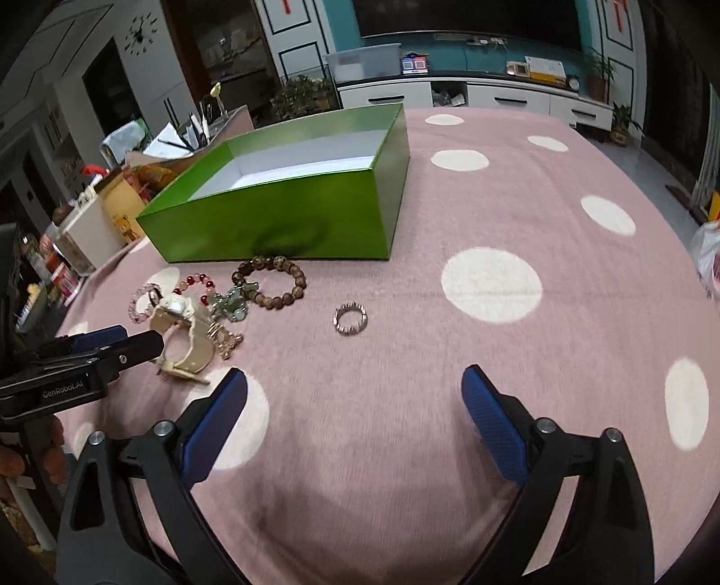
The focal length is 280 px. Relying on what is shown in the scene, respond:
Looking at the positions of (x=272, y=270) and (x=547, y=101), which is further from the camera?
(x=547, y=101)

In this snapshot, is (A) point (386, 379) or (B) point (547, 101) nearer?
(A) point (386, 379)

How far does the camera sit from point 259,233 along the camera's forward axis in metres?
0.21

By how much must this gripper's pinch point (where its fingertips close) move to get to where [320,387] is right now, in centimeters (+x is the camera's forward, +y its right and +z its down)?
(2.1, -2.1, 1.7)

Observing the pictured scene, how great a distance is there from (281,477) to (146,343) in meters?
0.12

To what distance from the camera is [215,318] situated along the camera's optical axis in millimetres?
204

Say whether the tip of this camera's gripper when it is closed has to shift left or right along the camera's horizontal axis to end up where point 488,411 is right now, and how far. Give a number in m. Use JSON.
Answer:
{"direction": "right", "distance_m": 0.046}

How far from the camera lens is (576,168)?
25.3 centimetres

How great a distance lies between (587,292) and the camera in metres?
0.15

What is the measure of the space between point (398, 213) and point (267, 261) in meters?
0.12

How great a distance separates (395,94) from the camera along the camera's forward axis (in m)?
1.43

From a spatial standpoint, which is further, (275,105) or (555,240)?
(275,105)

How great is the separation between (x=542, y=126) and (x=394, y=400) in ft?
1.77

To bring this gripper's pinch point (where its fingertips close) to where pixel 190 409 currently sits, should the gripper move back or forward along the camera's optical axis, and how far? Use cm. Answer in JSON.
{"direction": "back", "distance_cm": 5.3}

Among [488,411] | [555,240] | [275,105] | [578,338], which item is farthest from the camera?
[275,105]

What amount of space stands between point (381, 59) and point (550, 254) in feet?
5.92

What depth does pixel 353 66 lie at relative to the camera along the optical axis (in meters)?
1.34

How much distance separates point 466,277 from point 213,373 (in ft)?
0.61

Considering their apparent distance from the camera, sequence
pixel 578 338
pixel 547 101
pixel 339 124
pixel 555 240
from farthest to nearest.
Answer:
pixel 547 101, pixel 339 124, pixel 555 240, pixel 578 338

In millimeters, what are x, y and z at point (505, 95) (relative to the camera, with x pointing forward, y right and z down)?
(1244, 957, -1263)

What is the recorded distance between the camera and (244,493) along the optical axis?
112mm

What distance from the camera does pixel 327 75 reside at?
159.7 centimetres

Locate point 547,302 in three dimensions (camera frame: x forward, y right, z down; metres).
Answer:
(0.151, 0.126, 0.006)

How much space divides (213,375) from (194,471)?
0.396 feet

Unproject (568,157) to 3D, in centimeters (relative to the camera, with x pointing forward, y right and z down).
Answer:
(27.7, 30.6, -19.5)

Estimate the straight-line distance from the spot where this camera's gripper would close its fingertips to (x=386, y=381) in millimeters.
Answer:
25

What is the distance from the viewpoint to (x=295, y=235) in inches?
8.07
